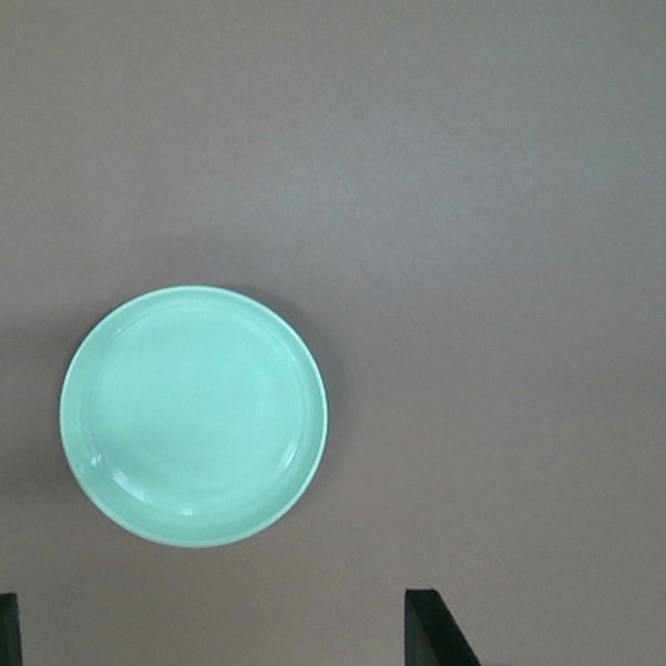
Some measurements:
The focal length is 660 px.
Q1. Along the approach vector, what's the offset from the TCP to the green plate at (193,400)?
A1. 13.5 inches

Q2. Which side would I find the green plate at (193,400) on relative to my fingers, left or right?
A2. left

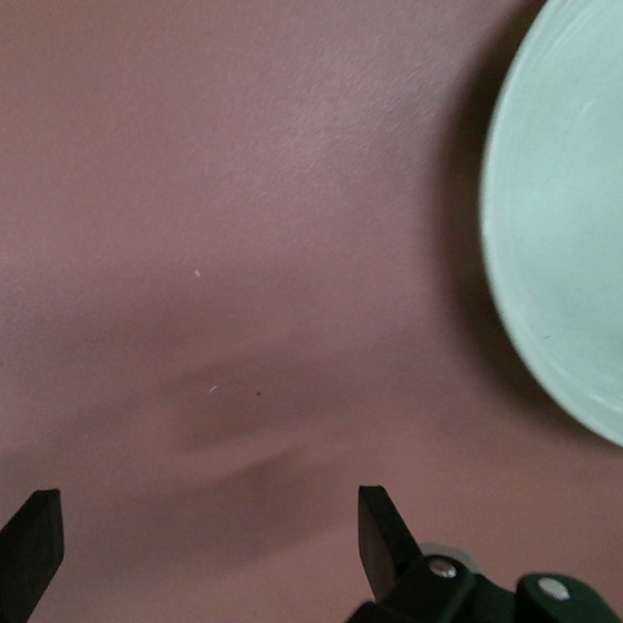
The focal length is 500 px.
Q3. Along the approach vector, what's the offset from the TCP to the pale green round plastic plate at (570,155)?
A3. 1.2 inches

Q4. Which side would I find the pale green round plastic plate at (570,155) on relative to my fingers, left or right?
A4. right

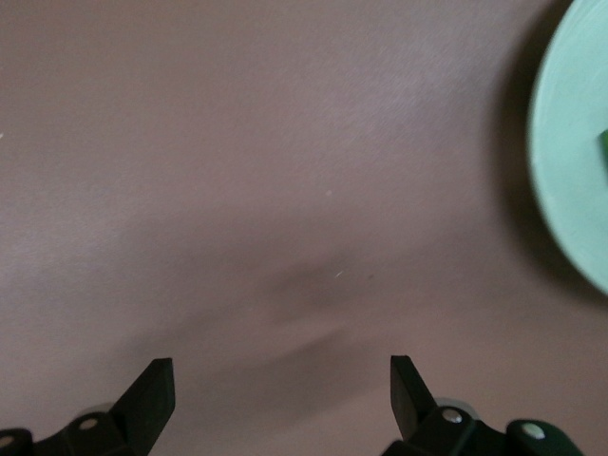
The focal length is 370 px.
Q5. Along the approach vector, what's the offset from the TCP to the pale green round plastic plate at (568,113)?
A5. 1.6 inches

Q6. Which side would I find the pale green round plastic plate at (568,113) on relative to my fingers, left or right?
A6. right

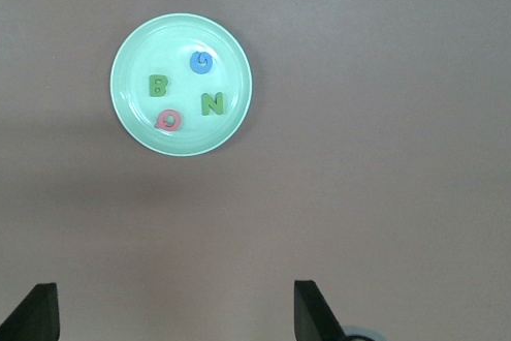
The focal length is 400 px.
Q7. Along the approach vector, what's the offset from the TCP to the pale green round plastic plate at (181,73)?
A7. 16.9 inches

